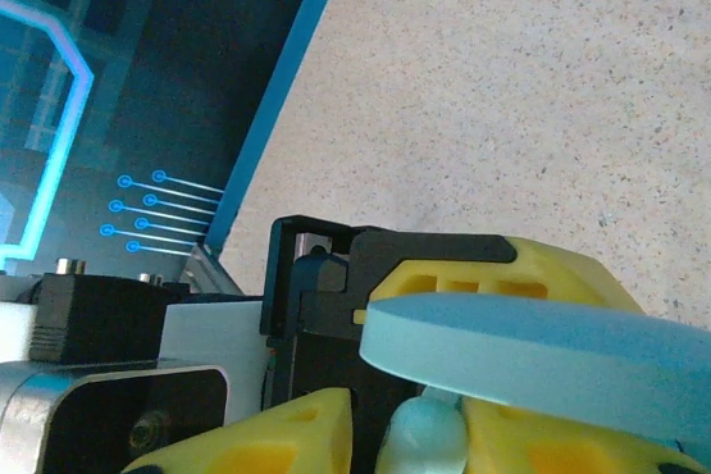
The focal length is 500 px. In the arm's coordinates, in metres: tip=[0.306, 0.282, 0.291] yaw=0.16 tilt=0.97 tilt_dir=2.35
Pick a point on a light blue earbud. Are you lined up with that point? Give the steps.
Light blue earbud: pixel (416, 468)
Where the gripper would land if lowered straight down: (406, 413)
Error right in the picture: about 0.009 m
Error up in the picture: about -0.008 m
Picture right, in the arm's axes = (cos(yaw), sin(yaw)) = (cos(0.16), sin(0.16)) = (0.987, 0.159)
Picture up, in the arm's axes = (-sin(yaw), cos(yaw)) = (-0.159, 0.987)
Move = error right * picture right + error up * picture up = 0.009 * (0.987, 0.159) + (-0.008) * (-0.159, 0.987) = (0.010, -0.006) m
New position = tip + move = (0.306, 0.282) + (0.010, -0.006) = (0.316, 0.276) m
Length of the move = sqrt(0.010^2 + (-0.006)^2) = 0.012 m
Lined up (within 0.02 m)? 0.012 < 0.02, so yes
